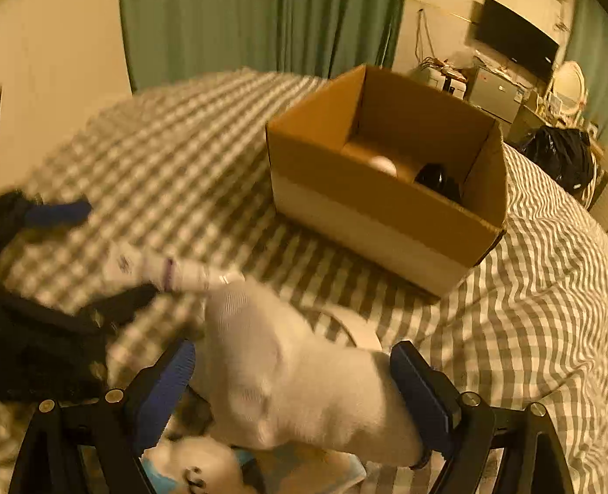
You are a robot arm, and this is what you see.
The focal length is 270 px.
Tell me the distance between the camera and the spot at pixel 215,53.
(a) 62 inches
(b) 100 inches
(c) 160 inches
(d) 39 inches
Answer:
d
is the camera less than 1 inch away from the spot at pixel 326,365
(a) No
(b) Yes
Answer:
a
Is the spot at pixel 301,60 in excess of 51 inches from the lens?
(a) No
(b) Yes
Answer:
b
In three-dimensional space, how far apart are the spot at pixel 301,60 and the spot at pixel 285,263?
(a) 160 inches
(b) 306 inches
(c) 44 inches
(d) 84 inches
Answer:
d
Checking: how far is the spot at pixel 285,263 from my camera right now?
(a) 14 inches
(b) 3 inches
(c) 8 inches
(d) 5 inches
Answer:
c
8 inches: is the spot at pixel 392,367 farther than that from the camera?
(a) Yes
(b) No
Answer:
b
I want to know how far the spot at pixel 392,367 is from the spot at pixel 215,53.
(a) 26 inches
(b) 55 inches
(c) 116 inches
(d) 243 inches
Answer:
b
